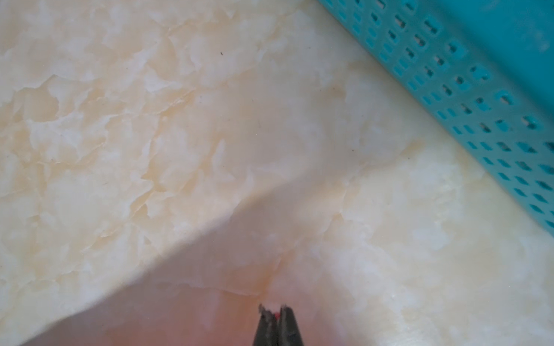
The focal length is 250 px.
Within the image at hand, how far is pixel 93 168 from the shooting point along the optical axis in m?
0.18

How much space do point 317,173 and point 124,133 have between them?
13.3cm

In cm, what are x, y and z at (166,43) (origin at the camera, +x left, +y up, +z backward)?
(7.5, 8.2, -17.3)

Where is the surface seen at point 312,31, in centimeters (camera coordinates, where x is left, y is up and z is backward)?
(-2.3, 8.4, -16.2)

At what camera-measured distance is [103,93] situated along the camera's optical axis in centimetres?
17.7

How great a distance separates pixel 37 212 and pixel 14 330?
3.20 inches

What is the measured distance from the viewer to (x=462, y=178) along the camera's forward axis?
0.15 metres

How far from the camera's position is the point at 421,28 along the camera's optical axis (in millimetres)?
90

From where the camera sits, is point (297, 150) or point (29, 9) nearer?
point (297, 150)

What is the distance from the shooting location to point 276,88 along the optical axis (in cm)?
16.3

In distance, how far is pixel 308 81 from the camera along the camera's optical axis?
161 millimetres

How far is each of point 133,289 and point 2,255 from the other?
0.10m

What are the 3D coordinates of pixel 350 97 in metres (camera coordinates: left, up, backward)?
(-0.046, 0.044, -0.158)

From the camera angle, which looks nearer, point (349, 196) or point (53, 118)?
point (349, 196)

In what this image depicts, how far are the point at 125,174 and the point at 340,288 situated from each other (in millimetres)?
159

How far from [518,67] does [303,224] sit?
0.12 m

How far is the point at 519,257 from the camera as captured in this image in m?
0.14

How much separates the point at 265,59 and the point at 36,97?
16.8 centimetres

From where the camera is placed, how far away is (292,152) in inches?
6.32

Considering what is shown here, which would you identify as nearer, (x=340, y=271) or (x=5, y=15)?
(x=340, y=271)

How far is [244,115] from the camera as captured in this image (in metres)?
0.17
